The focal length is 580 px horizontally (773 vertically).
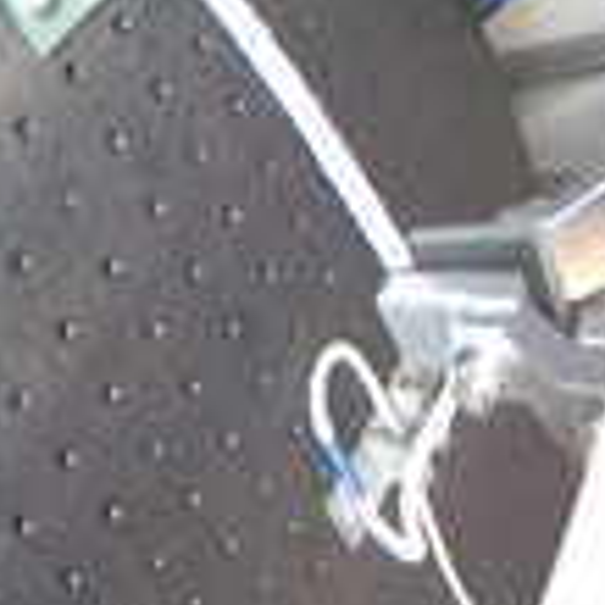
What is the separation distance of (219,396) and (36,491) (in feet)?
0.260

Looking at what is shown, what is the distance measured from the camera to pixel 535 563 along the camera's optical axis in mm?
416

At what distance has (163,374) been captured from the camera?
0.219 meters

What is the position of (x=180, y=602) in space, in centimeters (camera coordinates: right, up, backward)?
(-5.0, -9.3, -22.5)

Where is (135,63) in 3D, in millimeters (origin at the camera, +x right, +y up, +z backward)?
(-63, 68, -207)

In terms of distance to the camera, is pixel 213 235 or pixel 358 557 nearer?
pixel 213 235

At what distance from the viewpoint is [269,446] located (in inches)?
9.88

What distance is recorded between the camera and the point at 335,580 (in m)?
0.279

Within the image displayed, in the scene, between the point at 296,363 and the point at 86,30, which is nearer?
the point at 86,30

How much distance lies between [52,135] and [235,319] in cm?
9.2

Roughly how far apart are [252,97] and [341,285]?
0.260 feet

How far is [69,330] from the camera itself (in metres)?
0.196

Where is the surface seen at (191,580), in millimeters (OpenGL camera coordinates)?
(-45, -86, -228)

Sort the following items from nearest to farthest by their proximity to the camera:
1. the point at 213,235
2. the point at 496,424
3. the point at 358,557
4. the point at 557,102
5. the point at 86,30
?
the point at 86,30
the point at 213,235
the point at 358,557
the point at 496,424
the point at 557,102

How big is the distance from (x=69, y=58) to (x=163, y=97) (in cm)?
3.9

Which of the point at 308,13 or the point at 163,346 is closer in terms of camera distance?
the point at 163,346

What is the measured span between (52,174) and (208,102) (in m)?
0.068

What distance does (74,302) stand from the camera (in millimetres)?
196

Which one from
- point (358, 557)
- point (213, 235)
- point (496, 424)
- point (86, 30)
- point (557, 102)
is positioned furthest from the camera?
point (557, 102)

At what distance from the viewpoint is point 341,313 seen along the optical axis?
27.6 centimetres

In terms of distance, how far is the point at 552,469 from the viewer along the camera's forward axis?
0.424m

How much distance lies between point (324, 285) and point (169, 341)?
8.0cm

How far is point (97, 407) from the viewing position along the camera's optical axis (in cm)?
20.2
